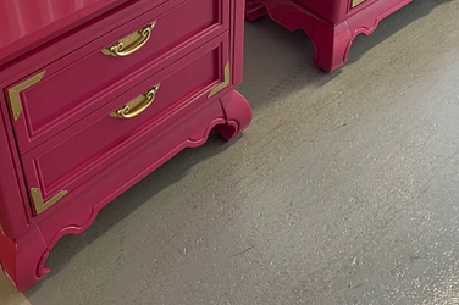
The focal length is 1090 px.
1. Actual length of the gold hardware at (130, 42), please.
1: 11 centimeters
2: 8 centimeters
1: 11 centimeters
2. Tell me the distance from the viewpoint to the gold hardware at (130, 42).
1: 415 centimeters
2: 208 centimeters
2: 208 centimeters
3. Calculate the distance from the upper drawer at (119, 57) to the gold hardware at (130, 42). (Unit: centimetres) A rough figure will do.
4 centimeters
